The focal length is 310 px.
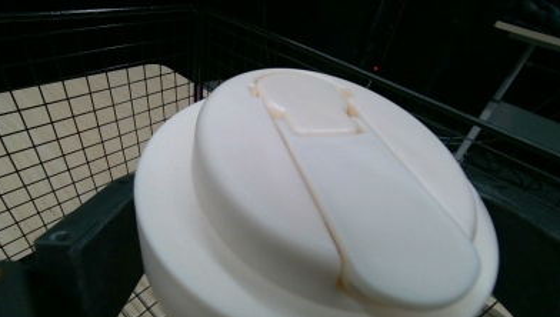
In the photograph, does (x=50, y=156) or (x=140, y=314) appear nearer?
(x=140, y=314)

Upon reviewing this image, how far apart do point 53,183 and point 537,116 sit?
1839mm

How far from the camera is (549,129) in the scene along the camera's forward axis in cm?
144.8

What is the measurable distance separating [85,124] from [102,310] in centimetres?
35.3

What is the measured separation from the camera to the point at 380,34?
1.487 metres

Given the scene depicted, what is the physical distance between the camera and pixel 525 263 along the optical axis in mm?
70

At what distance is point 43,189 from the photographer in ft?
0.886

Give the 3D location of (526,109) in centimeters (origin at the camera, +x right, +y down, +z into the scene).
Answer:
(121.4, -24.3, 155.2)

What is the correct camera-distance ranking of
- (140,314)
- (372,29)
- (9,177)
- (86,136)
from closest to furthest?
(140,314) < (9,177) < (86,136) < (372,29)

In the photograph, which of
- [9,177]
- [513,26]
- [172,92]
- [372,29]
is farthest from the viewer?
[372,29]

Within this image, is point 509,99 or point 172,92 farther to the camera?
point 509,99

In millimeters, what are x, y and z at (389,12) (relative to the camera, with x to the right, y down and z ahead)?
(494, -664, 1416)

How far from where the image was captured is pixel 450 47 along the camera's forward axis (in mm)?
1249

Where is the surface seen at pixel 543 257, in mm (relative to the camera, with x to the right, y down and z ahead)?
(56, 21, 67)

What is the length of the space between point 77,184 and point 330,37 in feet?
4.409

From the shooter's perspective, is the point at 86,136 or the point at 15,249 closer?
the point at 15,249

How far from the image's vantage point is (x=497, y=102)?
1.504 m

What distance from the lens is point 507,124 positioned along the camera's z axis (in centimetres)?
153.6

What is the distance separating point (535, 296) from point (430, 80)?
1459 millimetres

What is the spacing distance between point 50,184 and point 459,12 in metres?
1.407

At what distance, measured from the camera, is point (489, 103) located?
4.980 feet

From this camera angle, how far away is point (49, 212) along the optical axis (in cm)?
25.3

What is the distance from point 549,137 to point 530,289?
72.20 inches
